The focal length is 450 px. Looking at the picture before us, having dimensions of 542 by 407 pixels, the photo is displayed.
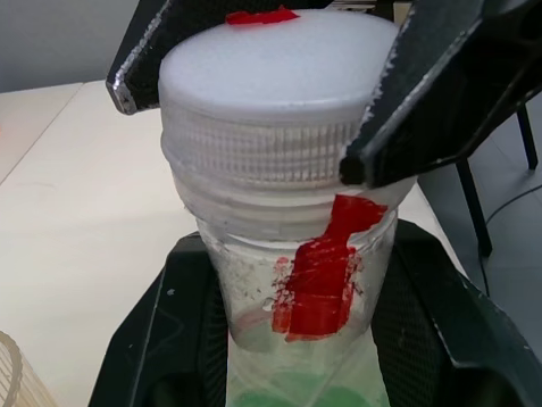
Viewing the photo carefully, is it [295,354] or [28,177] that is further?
[28,177]

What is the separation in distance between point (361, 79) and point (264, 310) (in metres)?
0.037

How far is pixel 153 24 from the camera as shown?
0.068 metres

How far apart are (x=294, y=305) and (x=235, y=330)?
0.048 ft

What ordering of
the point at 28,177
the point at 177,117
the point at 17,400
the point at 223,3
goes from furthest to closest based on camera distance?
the point at 28,177, the point at 17,400, the point at 223,3, the point at 177,117

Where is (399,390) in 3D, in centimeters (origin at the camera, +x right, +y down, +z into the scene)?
(2.0, 2.9, 7.2)

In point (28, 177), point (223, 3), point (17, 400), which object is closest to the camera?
point (223, 3)

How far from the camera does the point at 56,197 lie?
403mm

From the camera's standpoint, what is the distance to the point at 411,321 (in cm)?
6.6

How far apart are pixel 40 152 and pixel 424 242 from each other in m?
0.493

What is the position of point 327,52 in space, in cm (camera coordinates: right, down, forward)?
(0.8, -2.1, 6.2)

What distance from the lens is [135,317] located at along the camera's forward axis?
0.065 metres

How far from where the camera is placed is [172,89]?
59mm

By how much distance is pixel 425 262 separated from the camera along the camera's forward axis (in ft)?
0.233

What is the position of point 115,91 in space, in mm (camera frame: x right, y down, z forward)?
(-24, -17, 67)

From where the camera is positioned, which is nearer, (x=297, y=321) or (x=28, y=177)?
(x=297, y=321)

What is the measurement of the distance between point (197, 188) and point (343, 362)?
0.043 m

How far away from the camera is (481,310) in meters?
0.063

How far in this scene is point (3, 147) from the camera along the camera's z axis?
1.631 ft

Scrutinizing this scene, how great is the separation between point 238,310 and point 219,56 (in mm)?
40

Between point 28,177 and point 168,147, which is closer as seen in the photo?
point 168,147

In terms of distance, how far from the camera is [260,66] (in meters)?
0.060
